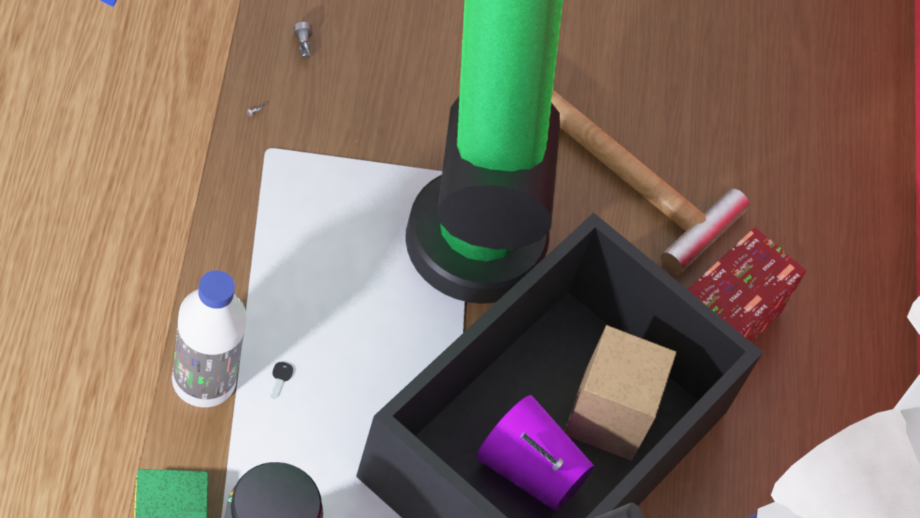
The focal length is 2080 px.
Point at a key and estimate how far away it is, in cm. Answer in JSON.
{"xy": [280, 376], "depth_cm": 188.8}
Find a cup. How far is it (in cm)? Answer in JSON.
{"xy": [529, 461], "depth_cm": 181.7}
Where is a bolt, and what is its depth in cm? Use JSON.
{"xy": [303, 37], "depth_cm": 208.1}
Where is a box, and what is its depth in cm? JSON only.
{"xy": [619, 393], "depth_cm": 183.5}
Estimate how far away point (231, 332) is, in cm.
176.9
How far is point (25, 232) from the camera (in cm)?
285.1
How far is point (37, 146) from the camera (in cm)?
292.7
